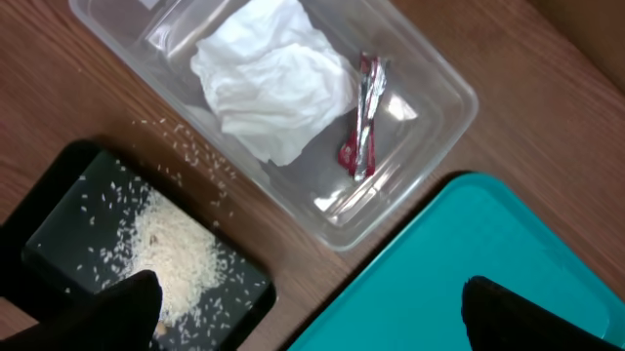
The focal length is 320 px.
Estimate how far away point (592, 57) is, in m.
0.38
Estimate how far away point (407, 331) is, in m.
0.39
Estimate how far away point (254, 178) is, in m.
0.27
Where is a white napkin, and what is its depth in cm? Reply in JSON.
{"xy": [271, 71], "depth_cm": 32.6}
